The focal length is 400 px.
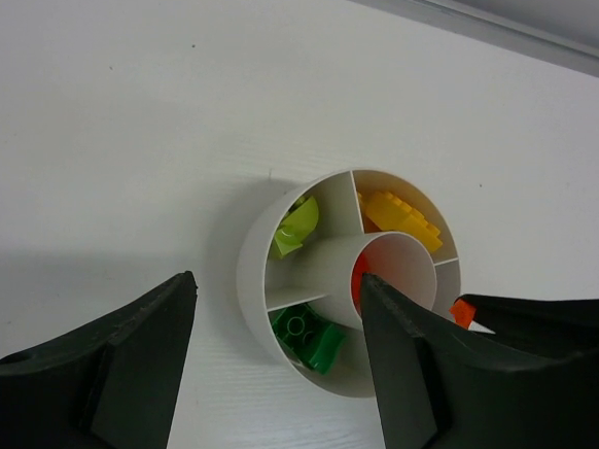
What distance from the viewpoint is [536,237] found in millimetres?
455

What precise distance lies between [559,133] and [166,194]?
459 millimetres

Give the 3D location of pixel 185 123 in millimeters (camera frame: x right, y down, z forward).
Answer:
(-90, -80, 317)

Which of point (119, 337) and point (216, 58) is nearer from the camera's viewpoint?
point (119, 337)

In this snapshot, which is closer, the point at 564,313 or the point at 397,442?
the point at 397,442

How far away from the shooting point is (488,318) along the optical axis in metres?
0.207

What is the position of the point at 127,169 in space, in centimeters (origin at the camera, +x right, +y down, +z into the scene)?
(-12.8, -4.1, 29.8)

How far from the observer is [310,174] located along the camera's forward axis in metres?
0.354

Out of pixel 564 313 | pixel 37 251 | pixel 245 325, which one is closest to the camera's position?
pixel 564 313

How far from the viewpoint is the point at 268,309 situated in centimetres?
23.4

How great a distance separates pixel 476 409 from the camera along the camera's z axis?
0.056 m

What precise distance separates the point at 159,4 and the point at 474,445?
35.8 centimetres

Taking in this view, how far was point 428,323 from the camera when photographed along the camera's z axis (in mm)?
93

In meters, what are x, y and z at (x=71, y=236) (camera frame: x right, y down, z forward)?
(-0.161, 0.008, 0.280)

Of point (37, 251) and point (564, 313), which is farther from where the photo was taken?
point (37, 251)

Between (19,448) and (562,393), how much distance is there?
0.238 ft

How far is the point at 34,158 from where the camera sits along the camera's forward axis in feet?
0.905

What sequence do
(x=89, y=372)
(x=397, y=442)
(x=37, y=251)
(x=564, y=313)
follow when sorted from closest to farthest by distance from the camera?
(x=89, y=372), (x=397, y=442), (x=564, y=313), (x=37, y=251)

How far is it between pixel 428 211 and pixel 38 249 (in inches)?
10.79

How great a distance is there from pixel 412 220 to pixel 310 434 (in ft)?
0.672

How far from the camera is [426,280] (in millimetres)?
255

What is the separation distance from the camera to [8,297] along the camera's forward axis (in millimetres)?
263

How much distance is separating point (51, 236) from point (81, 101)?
10.0 cm
